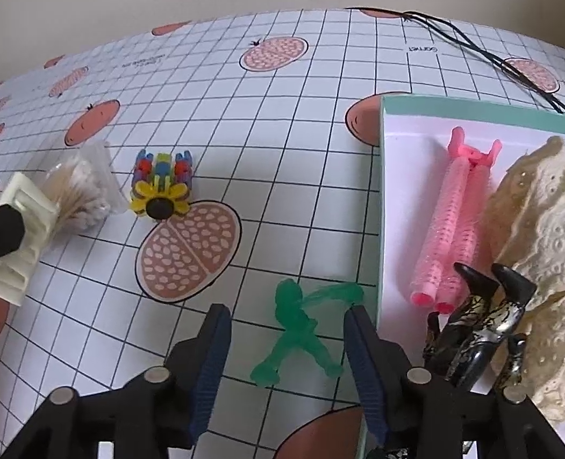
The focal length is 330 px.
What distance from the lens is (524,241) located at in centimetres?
10.2

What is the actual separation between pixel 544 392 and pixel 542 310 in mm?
31

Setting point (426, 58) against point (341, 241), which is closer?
point (341, 241)

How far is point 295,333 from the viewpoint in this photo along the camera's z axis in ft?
0.503

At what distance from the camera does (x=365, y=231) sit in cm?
17.6

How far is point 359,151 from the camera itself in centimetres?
20.6

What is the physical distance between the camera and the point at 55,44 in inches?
20.33

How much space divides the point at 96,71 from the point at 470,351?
0.493 m

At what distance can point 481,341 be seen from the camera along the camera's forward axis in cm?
9.4

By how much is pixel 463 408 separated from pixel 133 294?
6.96 inches

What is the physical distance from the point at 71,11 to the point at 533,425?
0.775m

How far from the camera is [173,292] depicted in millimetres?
176

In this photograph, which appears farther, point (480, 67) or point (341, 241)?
point (480, 67)

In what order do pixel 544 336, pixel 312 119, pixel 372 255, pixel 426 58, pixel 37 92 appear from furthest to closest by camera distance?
1. pixel 37 92
2. pixel 426 58
3. pixel 312 119
4. pixel 372 255
5. pixel 544 336

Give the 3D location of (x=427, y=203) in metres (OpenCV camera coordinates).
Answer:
(0.082, -0.015, 0.174)

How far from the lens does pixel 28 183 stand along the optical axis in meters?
0.107

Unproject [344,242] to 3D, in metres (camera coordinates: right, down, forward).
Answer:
(0.033, 0.007, 0.175)

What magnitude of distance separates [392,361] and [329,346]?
0.228ft

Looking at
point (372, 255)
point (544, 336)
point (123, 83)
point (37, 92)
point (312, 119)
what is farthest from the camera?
point (37, 92)

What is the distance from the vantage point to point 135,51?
368 millimetres

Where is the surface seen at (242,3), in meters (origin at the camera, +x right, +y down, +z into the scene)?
(-0.061, -0.341, 0.412)

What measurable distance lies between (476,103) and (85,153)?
11.42 inches
